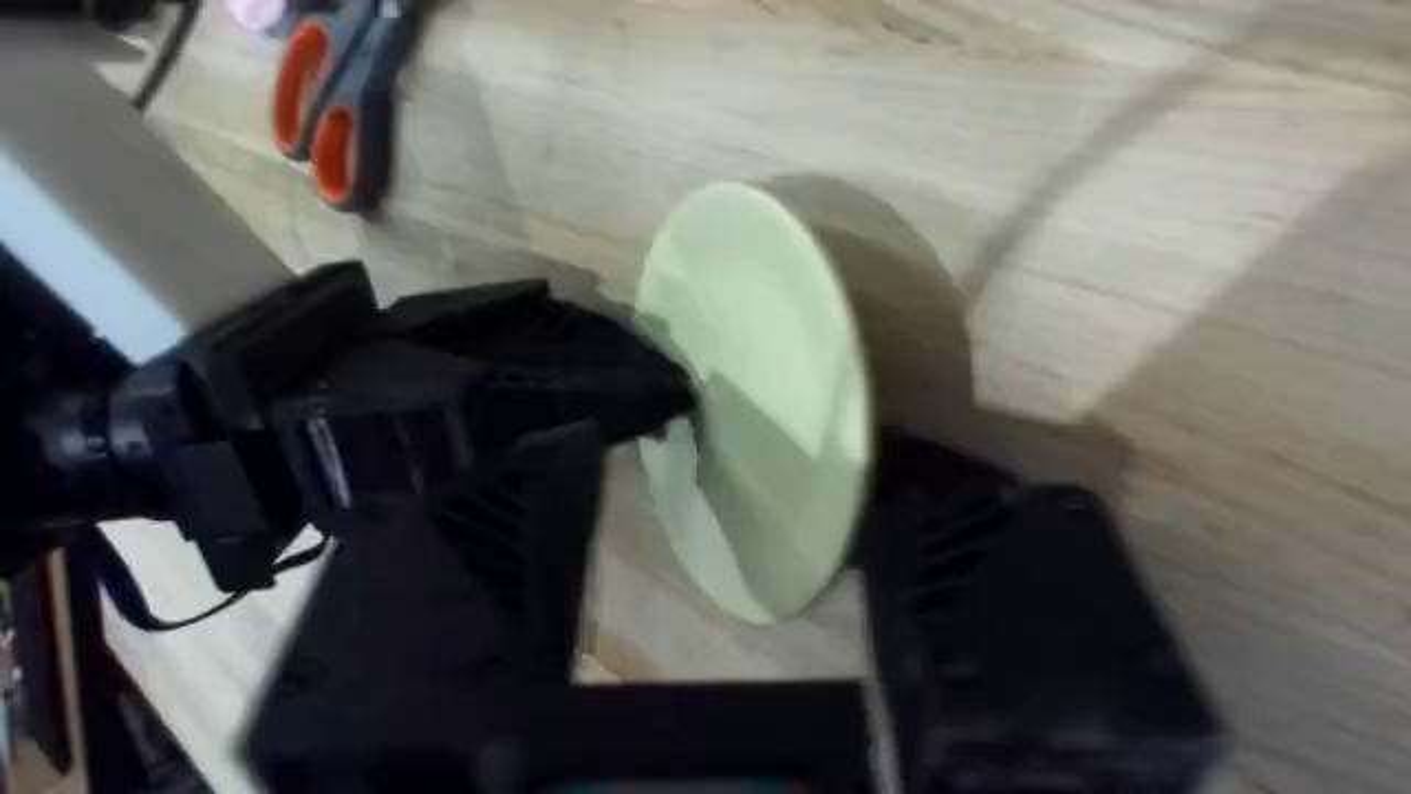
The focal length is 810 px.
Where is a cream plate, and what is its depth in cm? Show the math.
Position in the image: (755, 426)
Edges: (752, 185), (760, 622)
Apparent span = √((760 - 752)² + (622 - 185)²) = 437 px
Real span ≈ 11.1 cm
Depth = focal length · real span / apparent span = 810 · 11.1 / 437 = 20.6 cm
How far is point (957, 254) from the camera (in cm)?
19.4
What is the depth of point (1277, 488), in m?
0.161
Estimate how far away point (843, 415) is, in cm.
17.5
